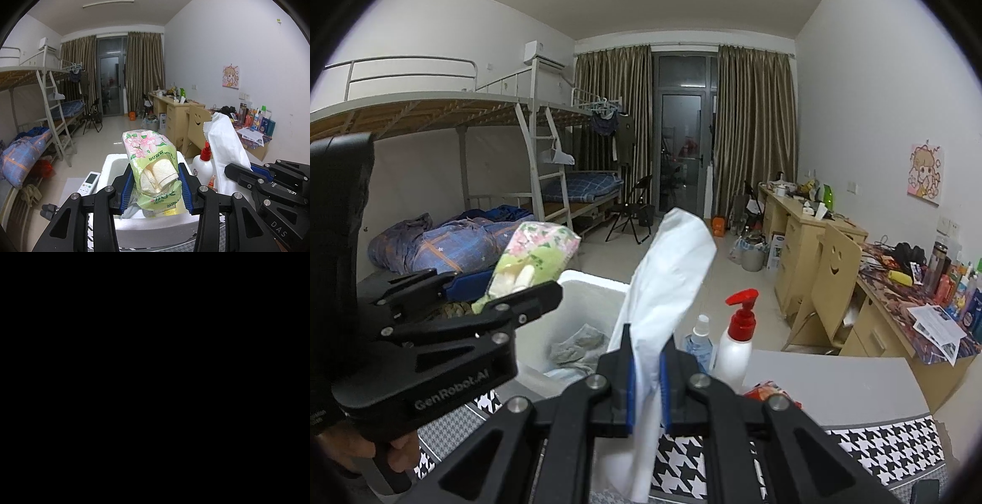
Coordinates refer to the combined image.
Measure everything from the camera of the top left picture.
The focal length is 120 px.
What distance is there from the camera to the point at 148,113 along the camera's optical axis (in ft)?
9.89

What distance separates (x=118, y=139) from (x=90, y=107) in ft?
5.85

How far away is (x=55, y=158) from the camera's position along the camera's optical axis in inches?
60.08

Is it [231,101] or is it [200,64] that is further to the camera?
[200,64]

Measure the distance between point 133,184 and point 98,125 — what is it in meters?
3.22

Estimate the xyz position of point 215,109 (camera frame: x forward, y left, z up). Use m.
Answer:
(1.424, -0.790, 0.337)

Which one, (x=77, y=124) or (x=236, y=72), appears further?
(x=77, y=124)

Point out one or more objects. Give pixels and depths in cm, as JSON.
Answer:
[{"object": "remote", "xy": [89, 182], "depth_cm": 34.3}, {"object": "open white foam box", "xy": [155, 229], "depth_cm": 11.7}]

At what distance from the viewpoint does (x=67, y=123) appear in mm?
1927

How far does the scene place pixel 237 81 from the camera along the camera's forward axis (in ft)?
3.63

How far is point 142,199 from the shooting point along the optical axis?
0.09m

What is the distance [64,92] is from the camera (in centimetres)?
270.4

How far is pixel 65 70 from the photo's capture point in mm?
1595

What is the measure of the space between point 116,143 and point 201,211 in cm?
220.2

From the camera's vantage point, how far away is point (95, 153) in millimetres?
1787

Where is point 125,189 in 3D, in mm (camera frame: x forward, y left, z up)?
(77, 22, -40)

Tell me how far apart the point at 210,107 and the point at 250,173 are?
1.87m

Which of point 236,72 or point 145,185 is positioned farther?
point 236,72
